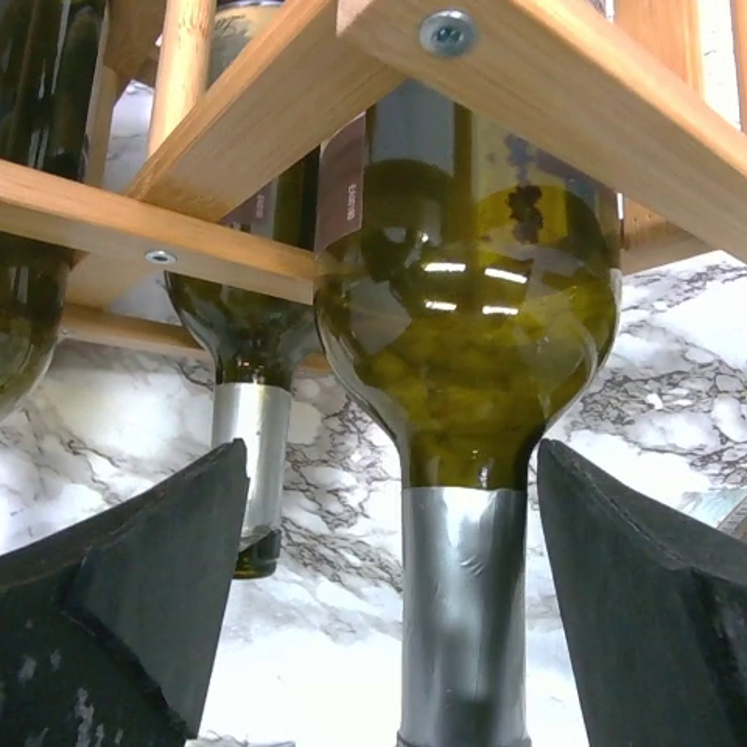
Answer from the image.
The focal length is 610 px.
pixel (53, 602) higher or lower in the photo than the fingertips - lower
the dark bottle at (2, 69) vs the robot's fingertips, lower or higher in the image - higher
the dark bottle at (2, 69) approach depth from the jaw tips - 3.1 inches
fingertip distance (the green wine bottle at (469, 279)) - 1.9 inches
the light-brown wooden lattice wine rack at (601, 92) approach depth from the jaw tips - 0.5 inches
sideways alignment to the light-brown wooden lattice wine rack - 1.4 inches to the right
